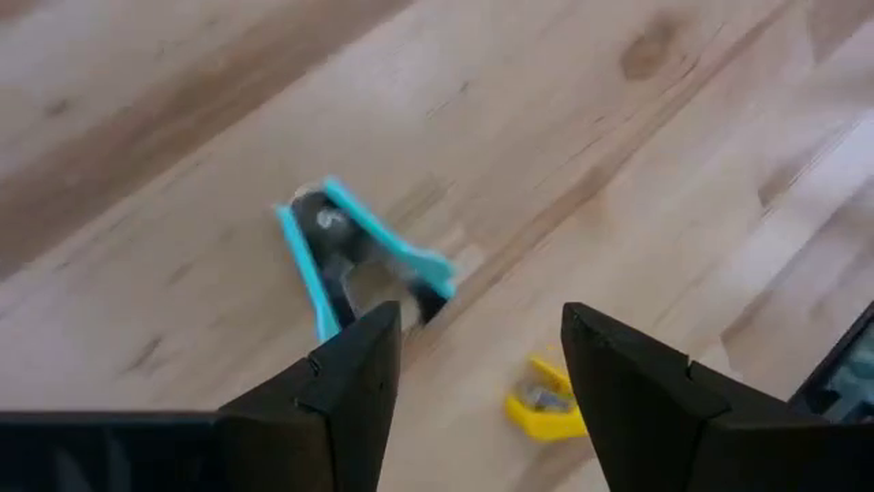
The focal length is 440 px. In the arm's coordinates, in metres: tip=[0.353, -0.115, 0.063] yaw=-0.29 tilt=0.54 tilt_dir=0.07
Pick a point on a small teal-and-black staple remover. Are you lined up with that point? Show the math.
Small teal-and-black staple remover: at (358, 260)
Spot straight below the gripper: (404, 287)
Gap right in the image ~ -0.016 m
Gap up in the image ~ 0.011 m
Image right, in the arm's axes = (cos(yaw), sin(yaw)) = (cos(-0.29), sin(-0.29)) = (0.958, -0.286)
Image up, in the arm's axes = (-sin(yaw), cos(yaw)) = (0.286, 0.958)
Move = gap right * image right + gap up * image up = -0.016 * (0.958, -0.286) + 0.011 * (0.286, 0.958) = (-0.012, 0.015) m
Goal = tip + move = (0.353, -0.115) + (-0.012, 0.015) = (0.341, -0.100) m
Distance to move = sqrt((-0.012)**2 + 0.015**2) = 0.019 m
Lined up (within 0.02 m)? 0.019 < 0.02, so yes
